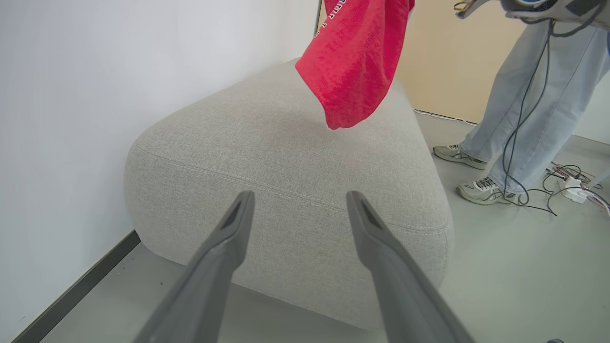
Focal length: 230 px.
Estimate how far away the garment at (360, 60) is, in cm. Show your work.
Real size ≈ 10.4 cm
Edges: (309, 44), (395, 71)
Apparent size = √((395 − 309)² + (71 − 44)²) = 90 px
Distance = focal length × real size ÷ apparent size = 230 × 10.4 ÷ 90 = 26.6 cm
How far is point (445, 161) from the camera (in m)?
1.150
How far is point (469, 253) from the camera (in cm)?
68.7
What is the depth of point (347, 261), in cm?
31.0
